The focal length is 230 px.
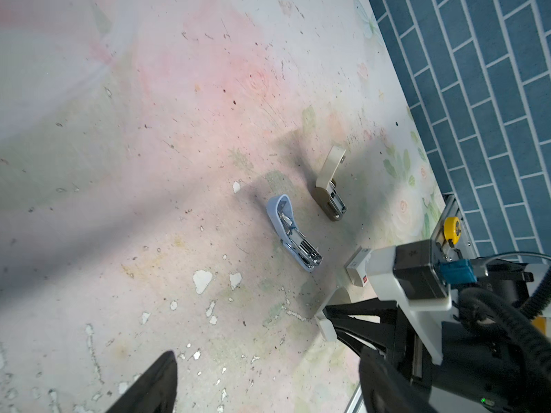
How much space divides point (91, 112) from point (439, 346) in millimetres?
339

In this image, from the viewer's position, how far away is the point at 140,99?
0.218m

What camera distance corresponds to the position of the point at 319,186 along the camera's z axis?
312 mm

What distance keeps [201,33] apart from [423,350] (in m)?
0.371

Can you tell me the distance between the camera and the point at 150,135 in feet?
0.710

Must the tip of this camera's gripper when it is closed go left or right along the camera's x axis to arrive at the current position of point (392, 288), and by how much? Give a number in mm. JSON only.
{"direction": "right", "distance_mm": 92}

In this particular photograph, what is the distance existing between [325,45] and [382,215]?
0.966ft

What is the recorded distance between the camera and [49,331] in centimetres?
14.8

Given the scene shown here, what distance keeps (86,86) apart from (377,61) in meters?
0.547

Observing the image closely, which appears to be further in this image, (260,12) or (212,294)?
(260,12)

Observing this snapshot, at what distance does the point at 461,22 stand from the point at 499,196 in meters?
0.390

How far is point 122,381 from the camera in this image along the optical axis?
6.47 inches

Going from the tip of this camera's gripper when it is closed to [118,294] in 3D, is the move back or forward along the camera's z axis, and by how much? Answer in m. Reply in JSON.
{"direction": "forward", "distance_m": 0.086}

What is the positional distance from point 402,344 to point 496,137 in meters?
0.606

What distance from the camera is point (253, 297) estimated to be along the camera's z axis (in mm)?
245

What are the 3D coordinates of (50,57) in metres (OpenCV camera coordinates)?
(-0.176, -0.109, 0.185)

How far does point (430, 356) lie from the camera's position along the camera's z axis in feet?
0.604

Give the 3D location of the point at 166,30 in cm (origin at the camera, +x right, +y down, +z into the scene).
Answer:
(-11.3, -16.8, 24.9)

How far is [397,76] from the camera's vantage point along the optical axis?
2.122 feet

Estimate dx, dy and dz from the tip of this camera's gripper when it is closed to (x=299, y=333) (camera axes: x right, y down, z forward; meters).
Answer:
(0.033, 0.086, 0.181)

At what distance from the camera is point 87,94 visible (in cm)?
19.4

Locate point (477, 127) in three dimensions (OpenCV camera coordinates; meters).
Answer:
(0.479, -0.173, 0.587)

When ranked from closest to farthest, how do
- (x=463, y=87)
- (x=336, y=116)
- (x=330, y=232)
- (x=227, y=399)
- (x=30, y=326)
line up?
(x=30, y=326) < (x=227, y=399) < (x=330, y=232) < (x=336, y=116) < (x=463, y=87)

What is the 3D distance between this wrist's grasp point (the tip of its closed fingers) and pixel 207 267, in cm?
14.6

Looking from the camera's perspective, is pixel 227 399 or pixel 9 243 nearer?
pixel 9 243

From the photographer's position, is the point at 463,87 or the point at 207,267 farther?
the point at 463,87

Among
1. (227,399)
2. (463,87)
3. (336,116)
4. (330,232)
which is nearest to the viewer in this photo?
(227,399)
